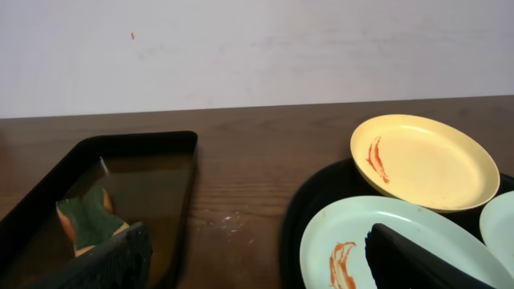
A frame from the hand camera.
Prompt: Determine if the rectangular tray located at <136, 140> is positioned left of the end effector. True or false?
Response: True.

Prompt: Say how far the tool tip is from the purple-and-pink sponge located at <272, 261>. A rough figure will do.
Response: I can't find the purple-and-pink sponge in this picture.

